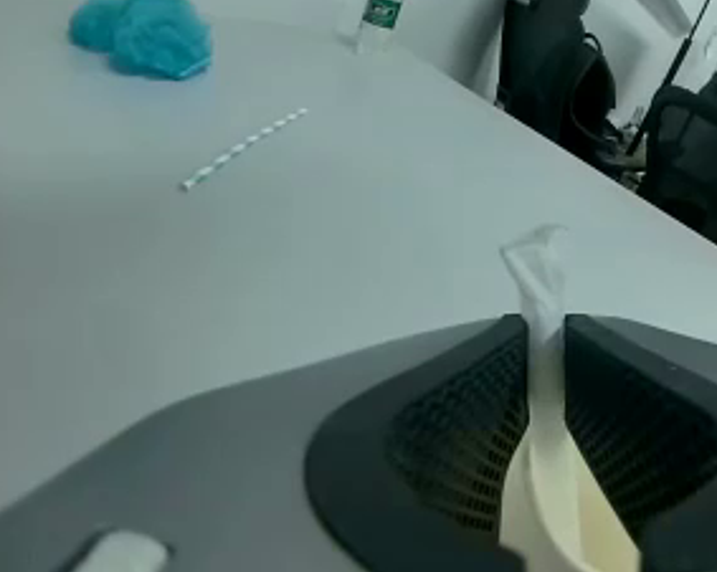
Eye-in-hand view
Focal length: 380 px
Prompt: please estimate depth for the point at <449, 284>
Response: about 28.2 cm

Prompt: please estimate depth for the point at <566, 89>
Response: about 85.4 cm

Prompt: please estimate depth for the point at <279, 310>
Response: about 24.5 cm

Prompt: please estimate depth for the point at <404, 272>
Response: about 28.5 cm

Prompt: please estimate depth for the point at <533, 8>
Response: about 84.2 cm

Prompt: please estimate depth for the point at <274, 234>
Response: about 28.8 cm

